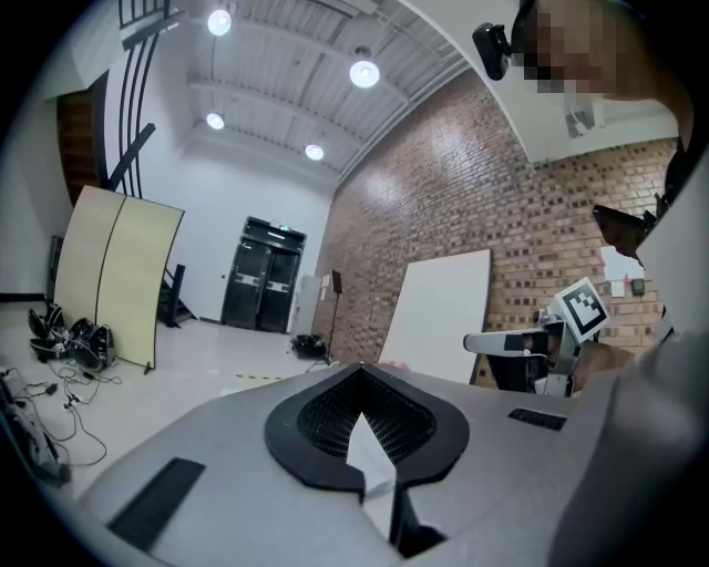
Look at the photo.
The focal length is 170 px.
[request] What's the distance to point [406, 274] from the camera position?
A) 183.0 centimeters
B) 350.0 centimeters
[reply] A)
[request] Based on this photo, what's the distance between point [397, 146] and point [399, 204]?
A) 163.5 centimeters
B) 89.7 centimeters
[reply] A)
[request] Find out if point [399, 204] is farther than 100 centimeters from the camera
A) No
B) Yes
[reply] B)
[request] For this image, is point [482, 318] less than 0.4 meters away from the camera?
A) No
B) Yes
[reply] A)
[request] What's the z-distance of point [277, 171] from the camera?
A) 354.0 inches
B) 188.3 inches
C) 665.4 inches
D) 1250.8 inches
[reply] B)
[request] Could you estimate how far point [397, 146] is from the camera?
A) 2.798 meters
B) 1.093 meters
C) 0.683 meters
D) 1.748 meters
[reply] A)
